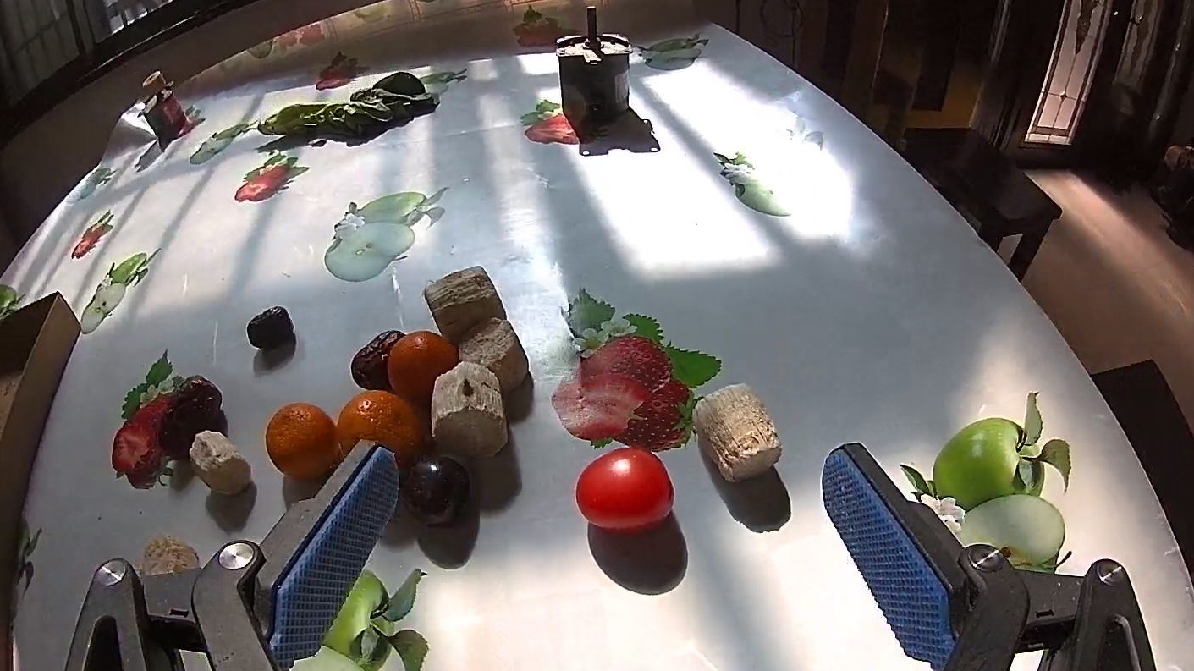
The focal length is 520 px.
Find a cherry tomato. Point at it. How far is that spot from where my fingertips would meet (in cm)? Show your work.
Where the fingertips would meet: at (613, 438), depth ≈ 12.9 cm
Cherry tomato: at (624, 487), depth ≈ 15.6 cm
Ahead = object depth - fingertip depth = 15.6 - 12.9 = 2.7 cm
Right of the fingertips ≈ 0.4 cm
Down from the fingertips ≈ 2.4 cm
Distance = sqrt(ahead^2 + right^2 + down^2) = sqrt(2.7^2 + 0.4^2 + 2.4^2) = 3.6 cm
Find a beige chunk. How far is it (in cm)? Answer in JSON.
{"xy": [732, 422], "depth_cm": 17.2}
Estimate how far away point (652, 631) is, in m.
0.143
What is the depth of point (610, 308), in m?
0.248
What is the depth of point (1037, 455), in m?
0.151
